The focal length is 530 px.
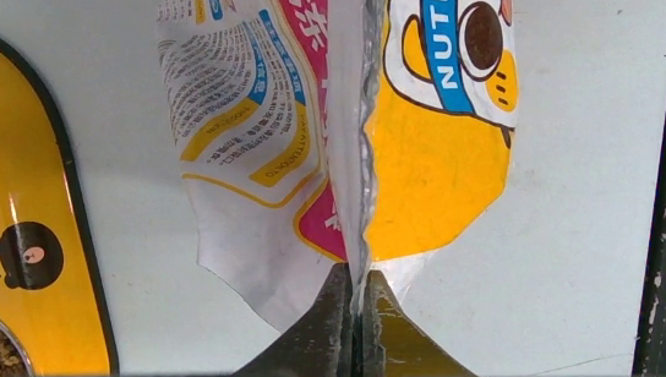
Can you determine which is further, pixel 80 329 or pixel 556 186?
pixel 80 329

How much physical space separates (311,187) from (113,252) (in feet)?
1.052

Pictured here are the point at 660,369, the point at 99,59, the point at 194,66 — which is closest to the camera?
the point at 194,66

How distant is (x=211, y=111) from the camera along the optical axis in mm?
204

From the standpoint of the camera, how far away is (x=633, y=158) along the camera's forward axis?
0.340 m

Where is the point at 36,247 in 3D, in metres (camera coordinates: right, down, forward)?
(-0.220, 0.045, 0.404)

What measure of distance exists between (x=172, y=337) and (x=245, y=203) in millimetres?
305

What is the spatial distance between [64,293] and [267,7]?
1.073 feet

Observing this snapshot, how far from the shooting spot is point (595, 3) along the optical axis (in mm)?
331

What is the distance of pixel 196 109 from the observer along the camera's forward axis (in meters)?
0.207

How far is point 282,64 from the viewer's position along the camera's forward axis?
190mm

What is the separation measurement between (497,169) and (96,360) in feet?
1.257

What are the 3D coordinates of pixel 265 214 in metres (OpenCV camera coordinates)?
(-0.021, 0.008, 0.165)

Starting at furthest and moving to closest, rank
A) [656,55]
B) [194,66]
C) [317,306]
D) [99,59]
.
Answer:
[99,59], [656,55], [194,66], [317,306]

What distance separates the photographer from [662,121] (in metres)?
0.333

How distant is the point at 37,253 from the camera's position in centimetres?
40.5

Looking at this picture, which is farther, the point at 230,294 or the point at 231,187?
the point at 230,294

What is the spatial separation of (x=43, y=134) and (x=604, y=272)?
423 mm

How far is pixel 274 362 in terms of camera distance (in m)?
0.082

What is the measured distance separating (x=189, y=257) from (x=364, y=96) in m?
0.337

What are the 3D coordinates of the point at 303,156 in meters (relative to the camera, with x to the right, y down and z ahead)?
(-0.009, -0.010, 0.171)

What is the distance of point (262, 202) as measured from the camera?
167mm

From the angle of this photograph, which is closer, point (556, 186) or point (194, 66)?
point (194, 66)
